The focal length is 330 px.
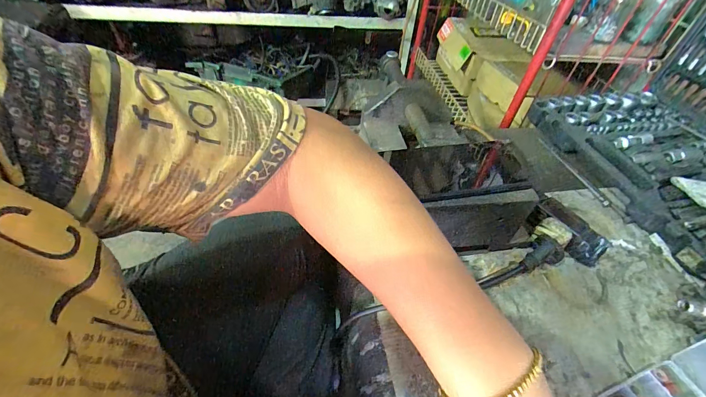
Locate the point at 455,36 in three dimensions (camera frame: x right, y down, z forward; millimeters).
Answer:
(317, -503, 1027)

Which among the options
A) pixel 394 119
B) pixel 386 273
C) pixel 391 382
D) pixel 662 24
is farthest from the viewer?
pixel 662 24

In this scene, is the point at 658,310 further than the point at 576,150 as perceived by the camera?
No

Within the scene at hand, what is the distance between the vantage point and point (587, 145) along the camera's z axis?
1.749 feet

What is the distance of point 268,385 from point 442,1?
1.200 metres

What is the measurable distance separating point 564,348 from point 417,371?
0.516 feet

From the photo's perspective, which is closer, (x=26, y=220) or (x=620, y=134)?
(x=26, y=220)

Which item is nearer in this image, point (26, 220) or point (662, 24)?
point (26, 220)

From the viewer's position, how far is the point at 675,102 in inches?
25.02

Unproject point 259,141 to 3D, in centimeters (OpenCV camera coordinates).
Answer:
(-5.9, -3.7, 21.0)

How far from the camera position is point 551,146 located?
561 mm

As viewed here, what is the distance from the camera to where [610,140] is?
53.3cm

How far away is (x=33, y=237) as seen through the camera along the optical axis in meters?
0.147

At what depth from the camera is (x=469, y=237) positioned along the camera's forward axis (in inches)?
15.10

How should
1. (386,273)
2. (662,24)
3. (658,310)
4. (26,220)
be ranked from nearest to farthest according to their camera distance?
(26,220)
(386,273)
(658,310)
(662,24)

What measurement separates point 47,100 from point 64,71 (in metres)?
0.017

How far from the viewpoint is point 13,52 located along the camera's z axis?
141mm

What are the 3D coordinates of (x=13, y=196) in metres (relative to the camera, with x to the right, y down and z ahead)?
(-0.140, -0.001, 0.137)

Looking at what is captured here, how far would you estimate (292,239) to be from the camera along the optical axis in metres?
0.449

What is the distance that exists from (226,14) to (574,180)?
46.68 inches

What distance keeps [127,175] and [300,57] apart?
4.371 ft

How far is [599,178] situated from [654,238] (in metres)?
0.113

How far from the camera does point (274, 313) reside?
1.450ft
